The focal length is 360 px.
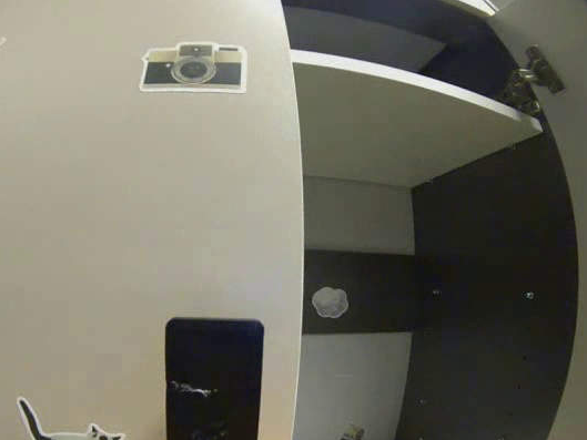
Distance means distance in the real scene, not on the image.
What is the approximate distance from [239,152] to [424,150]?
277mm

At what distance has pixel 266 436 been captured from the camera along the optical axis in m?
0.13

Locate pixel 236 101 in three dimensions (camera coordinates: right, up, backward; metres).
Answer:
(-0.024, 0.067, -0.166)

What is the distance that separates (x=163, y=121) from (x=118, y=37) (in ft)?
0.26

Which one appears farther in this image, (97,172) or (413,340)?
(413,340)

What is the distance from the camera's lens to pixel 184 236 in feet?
0.48

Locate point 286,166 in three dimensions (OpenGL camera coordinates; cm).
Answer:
(-0.2, 2.8, -16.4)

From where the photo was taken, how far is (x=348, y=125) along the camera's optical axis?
1.069ft

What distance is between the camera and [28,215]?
0.13m

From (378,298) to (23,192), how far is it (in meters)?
0.45

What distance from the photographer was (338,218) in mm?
487

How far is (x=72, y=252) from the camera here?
13.1 cm

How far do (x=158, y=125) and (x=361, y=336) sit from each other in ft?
1.36

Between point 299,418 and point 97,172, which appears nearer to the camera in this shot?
point 97,172

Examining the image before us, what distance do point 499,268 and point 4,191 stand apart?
1.348 feet

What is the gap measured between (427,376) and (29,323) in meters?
0.47

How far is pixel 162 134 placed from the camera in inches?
6.05

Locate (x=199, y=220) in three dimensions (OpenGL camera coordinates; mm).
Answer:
(-40, 1, -149)

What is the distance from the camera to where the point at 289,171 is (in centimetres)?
16.3

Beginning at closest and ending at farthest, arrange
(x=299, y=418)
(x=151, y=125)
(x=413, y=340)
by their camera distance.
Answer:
(x=151, y=125) < (x=299, y=418) < (x=413, y=340)

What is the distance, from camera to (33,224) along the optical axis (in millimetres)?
129

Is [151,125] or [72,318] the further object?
[151,125]

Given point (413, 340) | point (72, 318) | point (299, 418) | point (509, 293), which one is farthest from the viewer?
point (413, 340)
